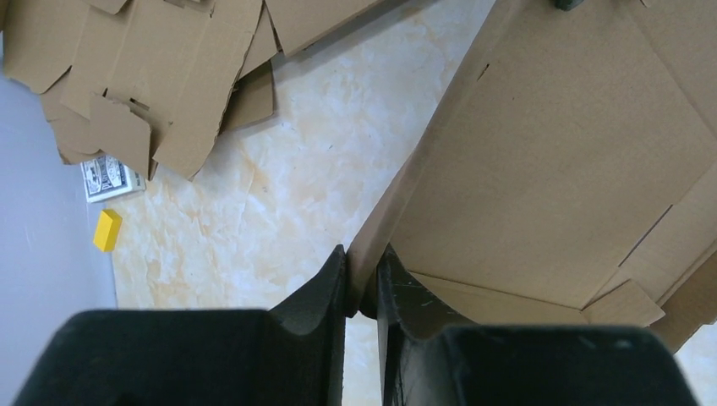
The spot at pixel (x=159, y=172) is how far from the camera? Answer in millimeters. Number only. 424
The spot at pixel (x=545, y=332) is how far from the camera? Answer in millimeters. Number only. 33
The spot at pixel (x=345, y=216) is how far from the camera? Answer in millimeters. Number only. 327
